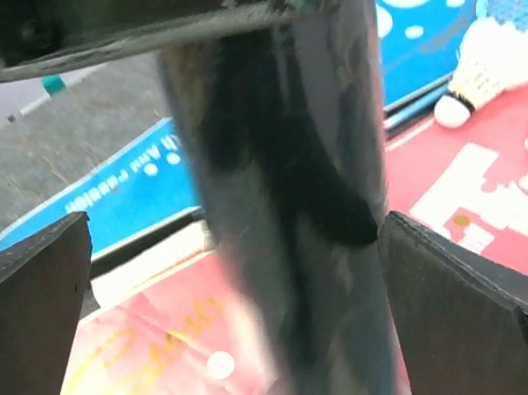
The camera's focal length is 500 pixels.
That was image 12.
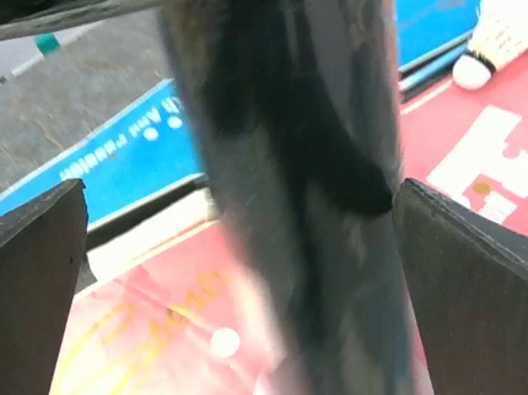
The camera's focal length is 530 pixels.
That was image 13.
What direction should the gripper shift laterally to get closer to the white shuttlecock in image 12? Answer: Right
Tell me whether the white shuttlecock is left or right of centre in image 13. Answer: Right
